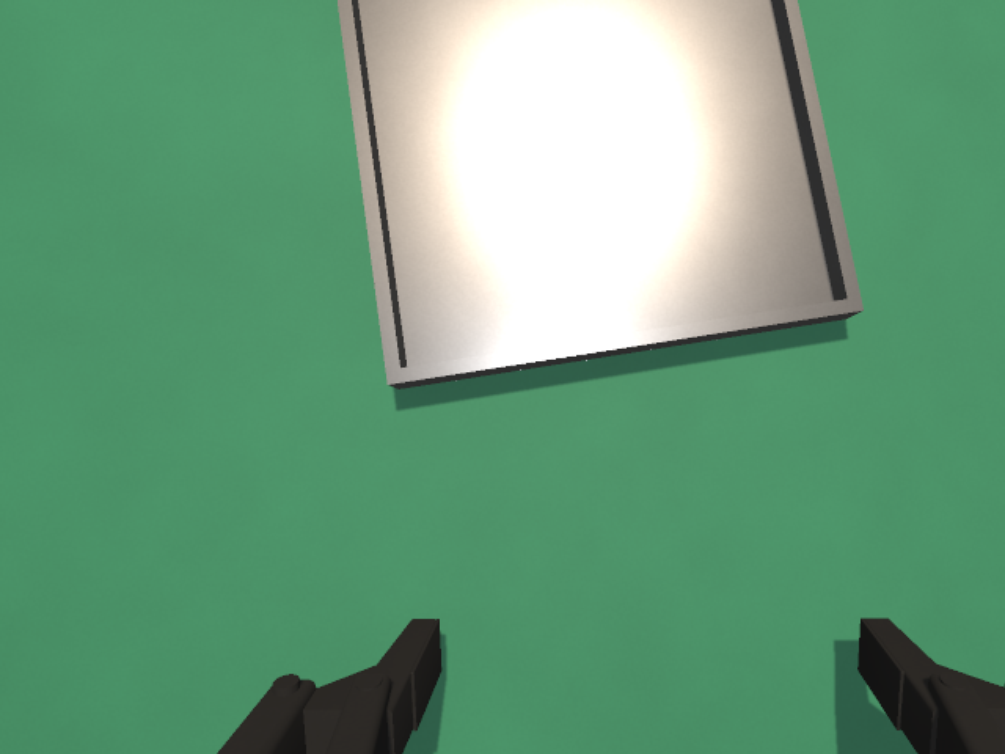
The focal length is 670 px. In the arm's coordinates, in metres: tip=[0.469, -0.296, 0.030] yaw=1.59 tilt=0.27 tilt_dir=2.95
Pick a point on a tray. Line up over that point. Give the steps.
Tray: at (589, 179)
Going straight down, the gripper lands at: (643, 630)
Offset right in the image ≈ -0.013 m
Offset up in the image ≈ 0.113 m
Image right, in the arm's axes = (cos(yaw), sin(yaw)) = (cos(1.59), sin(1.59)) = (-0.019, 1.000)
Image up, in the arm's axes = (-sin(yaw), cos(yaw)) = (-1.000, -0.019)
Move = offset right * image right + offset up * image up = -0.013 * (-0.019, 1.000) + 0.113 * (-1.000, -0.019) = (-0.113, -0.015) m
Target = tip + move = (0.469, -0.296) + (-0.113, -0.015) = (0.356, -0.311) m
Distance to move = sqrt((-0.113)^2 + (-0.015)^2) = 0.114 m
Lined up before moving (within 0.02 m)? 0.114 >= 0.02, so no
